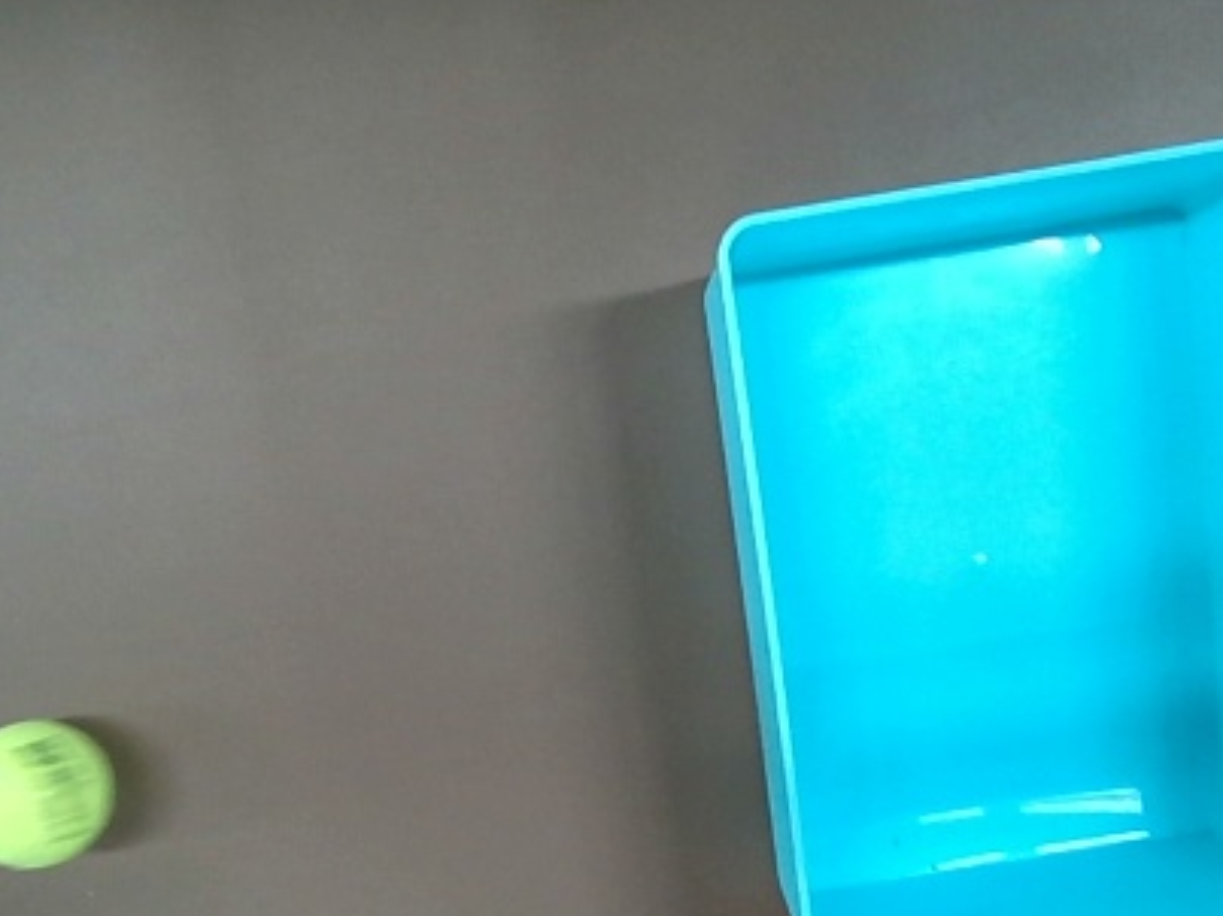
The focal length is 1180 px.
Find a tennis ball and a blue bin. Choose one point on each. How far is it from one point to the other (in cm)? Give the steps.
Tennis ball: at (34, 781), depth ≈ 52.2 cm
Blue bin: at (1051, 444), depth ≈ 53.9 cm
Difference across the image ≈ 48.6 cm
Depth difference = 53.9 − 52.2 = 1.7 cm
Straight-line distance = √(difference across the image² + depth difference²) = √(48.6² + 1.7²) = 48.6 cm
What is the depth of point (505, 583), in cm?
55.1
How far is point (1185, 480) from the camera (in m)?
0.542
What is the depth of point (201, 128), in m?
0.523
